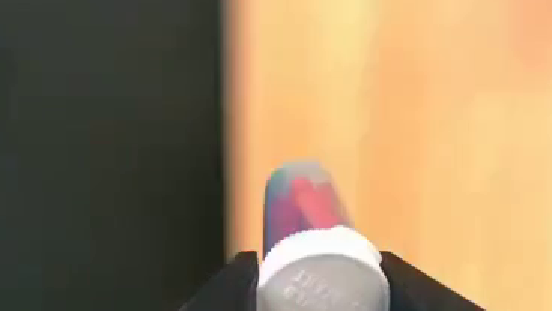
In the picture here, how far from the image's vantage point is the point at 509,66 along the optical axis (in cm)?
21.3

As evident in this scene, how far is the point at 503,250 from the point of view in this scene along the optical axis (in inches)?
8.58

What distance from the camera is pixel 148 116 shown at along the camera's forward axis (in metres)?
0.253

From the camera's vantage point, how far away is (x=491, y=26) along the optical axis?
0.695 ft

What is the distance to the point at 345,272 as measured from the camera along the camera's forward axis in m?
0.085

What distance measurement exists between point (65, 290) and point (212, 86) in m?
0.133

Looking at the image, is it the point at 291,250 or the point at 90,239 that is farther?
the point at 90,239

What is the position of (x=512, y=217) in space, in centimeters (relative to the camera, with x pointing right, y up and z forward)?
(10.6, -2.8, 21.7)

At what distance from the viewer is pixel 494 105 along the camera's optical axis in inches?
8.42

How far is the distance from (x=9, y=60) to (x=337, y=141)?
16.8 cm

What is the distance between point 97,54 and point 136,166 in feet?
0.192

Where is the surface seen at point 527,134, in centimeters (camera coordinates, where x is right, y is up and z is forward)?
(11.0, 0.9, 21.5)

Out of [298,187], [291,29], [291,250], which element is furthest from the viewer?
[291,29]

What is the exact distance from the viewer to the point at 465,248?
0.218 metres

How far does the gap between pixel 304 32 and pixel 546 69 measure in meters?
0.106

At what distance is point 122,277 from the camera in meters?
0.257

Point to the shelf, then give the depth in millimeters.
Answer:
[479,108], 214 millimeters

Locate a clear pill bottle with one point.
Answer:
[301,206]
